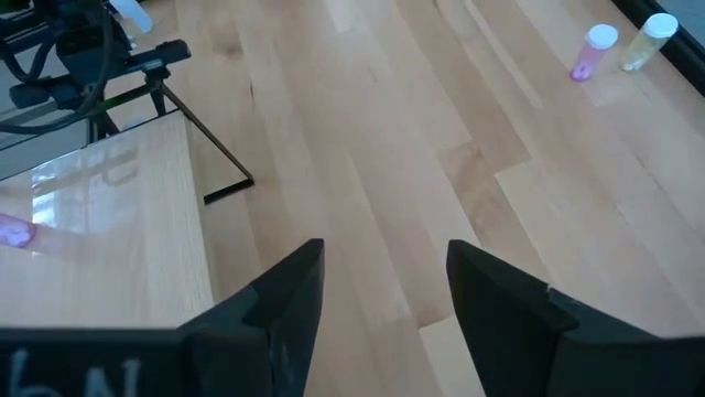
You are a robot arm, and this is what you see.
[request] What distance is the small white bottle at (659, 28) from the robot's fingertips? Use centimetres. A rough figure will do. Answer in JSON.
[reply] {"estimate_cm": 44}
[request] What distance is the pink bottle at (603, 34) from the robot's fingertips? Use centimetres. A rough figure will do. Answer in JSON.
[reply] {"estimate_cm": 41}
